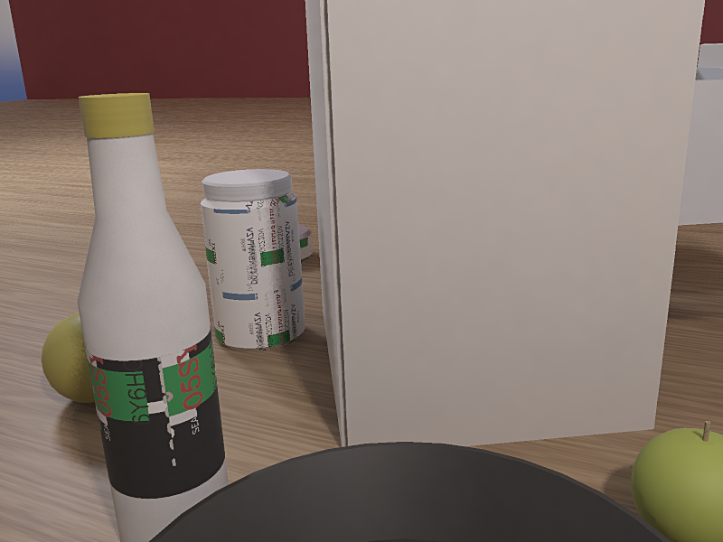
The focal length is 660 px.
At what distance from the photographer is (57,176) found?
1529 mm

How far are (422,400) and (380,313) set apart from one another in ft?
0.215

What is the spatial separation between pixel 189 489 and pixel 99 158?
0.166 metres

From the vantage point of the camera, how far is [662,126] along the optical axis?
1.239ft

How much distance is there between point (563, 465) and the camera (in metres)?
0.406

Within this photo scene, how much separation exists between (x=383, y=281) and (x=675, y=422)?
0.230 m

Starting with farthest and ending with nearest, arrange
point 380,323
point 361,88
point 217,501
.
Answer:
1. point 380,323
2. point 361,88
3. point 217,501

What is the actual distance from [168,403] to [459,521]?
159 mm

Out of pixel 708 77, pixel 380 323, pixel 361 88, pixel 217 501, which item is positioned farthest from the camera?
pixel 708 77

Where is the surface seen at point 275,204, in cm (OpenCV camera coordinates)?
(-7.1, -5.5, 54.4)

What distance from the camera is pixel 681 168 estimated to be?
0.387 metres

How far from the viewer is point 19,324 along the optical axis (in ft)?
2.163

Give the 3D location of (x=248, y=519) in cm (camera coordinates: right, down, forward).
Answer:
(-5.6, 12.2, 32.4)

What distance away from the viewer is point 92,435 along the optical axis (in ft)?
1.501

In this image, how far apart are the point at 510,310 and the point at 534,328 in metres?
0.021

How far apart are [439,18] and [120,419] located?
258 millimetres

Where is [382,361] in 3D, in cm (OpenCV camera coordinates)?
(1.3, 5.6, 40.5)

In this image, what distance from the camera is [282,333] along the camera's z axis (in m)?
0.577

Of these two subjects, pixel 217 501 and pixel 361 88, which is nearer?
pixel 217 501

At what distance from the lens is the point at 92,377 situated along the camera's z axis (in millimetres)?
317

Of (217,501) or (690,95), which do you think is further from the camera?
(690,95)

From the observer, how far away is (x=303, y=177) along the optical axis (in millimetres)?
1406
